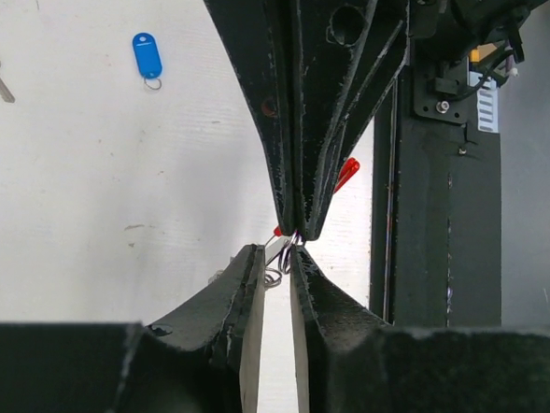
camera range to pixel x=474, y=37 (meters) = 0.407
lens-to-blue-headed key at x=148, y=56 distance (meters) = 0.389
pixel x=50, y=81 compared to pixel x=389, y=6, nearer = pixel x=389, y=6
farther from lens, pixel x=458, y=220 or pixel x=59, y=90 = pixel x=458, y=220
pixel x=260, y=57 z distance from camera (meters) = 0.108
depth of pixel x=16, y=35 (meters) = 0.373
